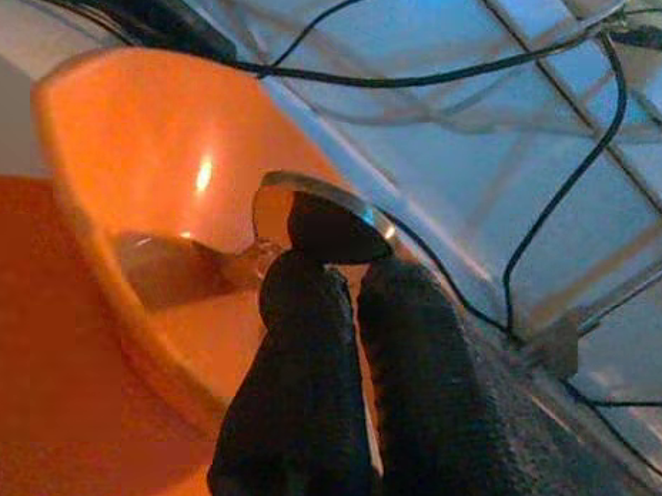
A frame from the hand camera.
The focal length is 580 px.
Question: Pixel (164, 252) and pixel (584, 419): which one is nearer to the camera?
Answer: Closer: pixel (164, 252)

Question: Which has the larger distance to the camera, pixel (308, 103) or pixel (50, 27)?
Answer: Pixel (308, 103), it's more distant.

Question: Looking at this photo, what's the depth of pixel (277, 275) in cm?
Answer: Around 9.1 centimeters.

